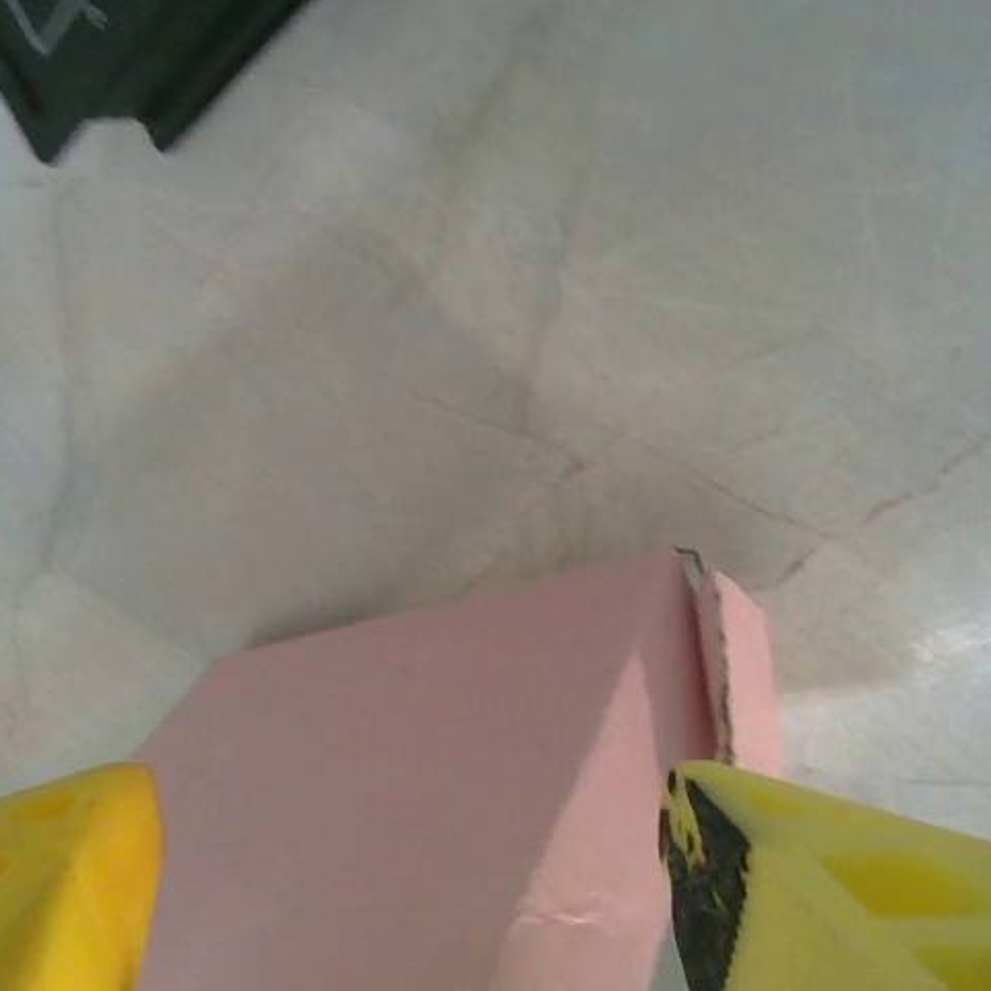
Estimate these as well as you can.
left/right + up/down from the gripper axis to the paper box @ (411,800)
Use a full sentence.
Aligning the claw with the paper box @ (411,800) in the tool frame takes 1 mm right and 46 mm down.

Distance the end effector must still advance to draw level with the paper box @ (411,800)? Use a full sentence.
The approach depth from the fingertips to the paper box @ (411,800) is about 45 mm.

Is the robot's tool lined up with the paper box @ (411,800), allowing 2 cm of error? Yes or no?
no

